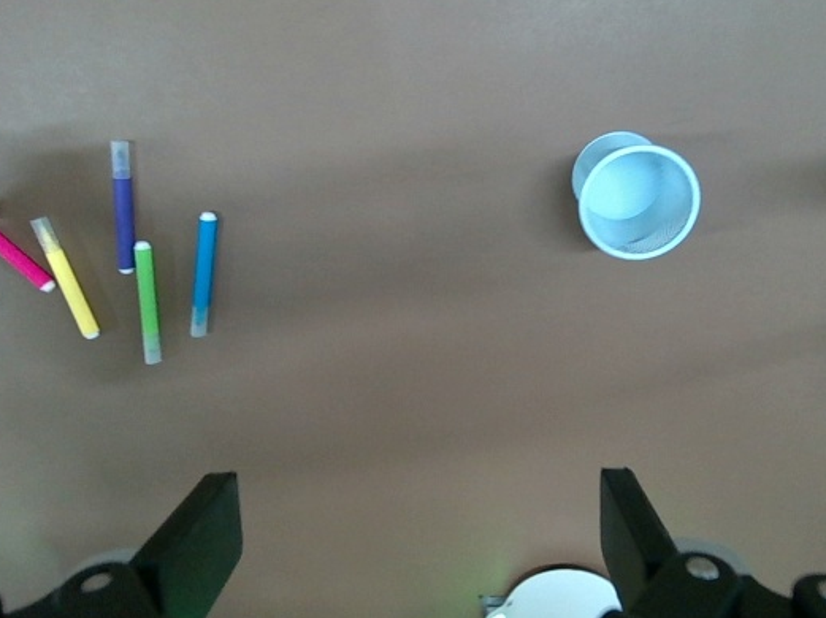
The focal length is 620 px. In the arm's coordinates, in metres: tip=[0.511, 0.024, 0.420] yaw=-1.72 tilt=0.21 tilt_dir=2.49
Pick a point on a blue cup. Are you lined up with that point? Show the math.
Blue cup: at (636, 189)
Spot straight below the gripper: (491, 188)
Offset right in the picture ≈ 0.129 m
Offset up in the picture ≈ 0.002 m
Picture right, in the arm's axes = (cos(yaw), sin(yaw)) = (cos(-1.72), sin(-1.72)) = (-0.149, -0.989)
Picture up, in the arm's axes = (-sin(yaw), cos(yaw)) = (0.989, -0.149)
Move = offset right × picture right + offset up × picture up = 0.129 × (-0.149, -0.989) + 0.002 × (0.989, -0.149) = (-0.017, -0.128) m
Goal = tip + move = (0.511, 0.024) + (-0.017, -0.128) = (0.494, -0.104) m
Distance to move = √((-0.017)² + (-0.128)²) = 0.129 m
Lined up (within 0.02 m)? 0.129 ≥ 0.02, so no
